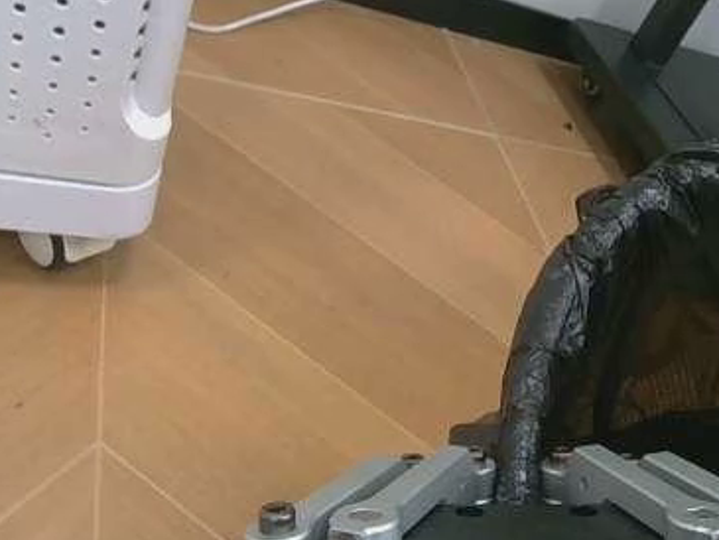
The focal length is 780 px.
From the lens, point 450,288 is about 667 mm away.
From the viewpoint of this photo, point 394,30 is 979 mm away.
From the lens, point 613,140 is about 973 mm away.
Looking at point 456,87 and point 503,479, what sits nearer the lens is point 503,479.
